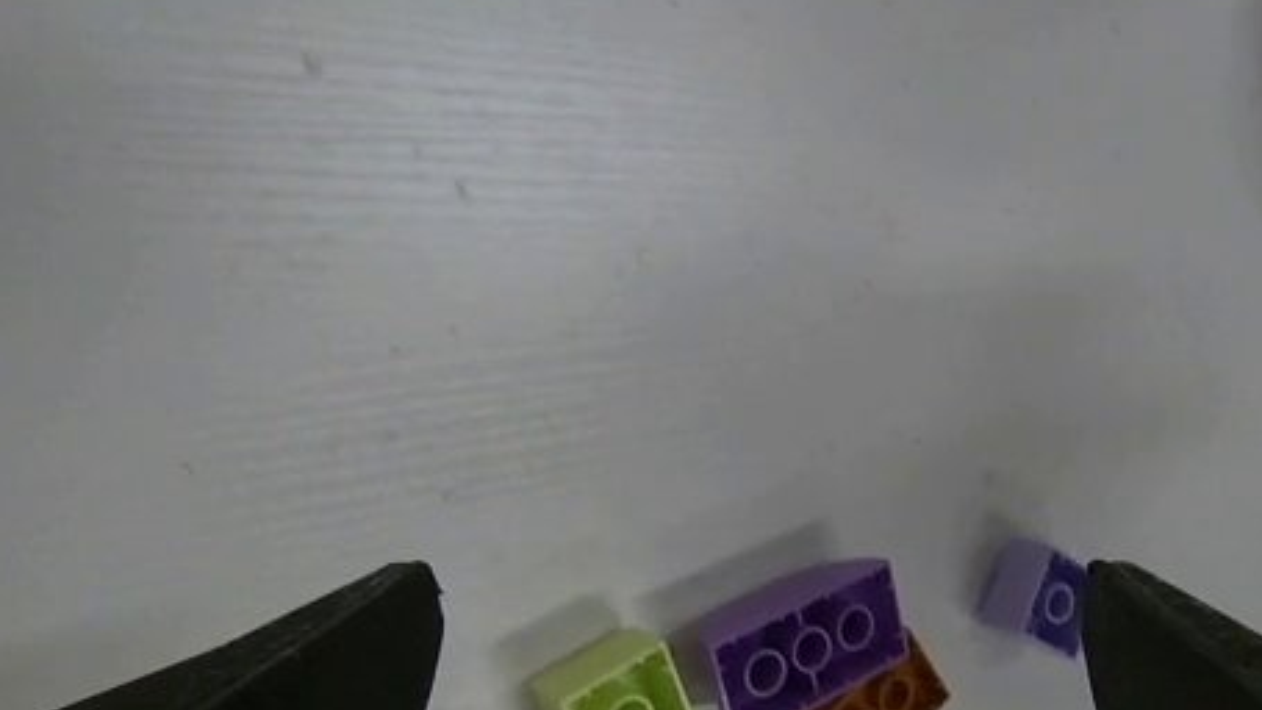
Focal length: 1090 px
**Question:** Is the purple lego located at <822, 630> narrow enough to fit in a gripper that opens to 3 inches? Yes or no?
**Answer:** yes

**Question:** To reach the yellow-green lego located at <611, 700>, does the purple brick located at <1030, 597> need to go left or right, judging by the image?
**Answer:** left

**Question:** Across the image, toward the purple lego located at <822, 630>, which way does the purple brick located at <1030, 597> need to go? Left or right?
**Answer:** left

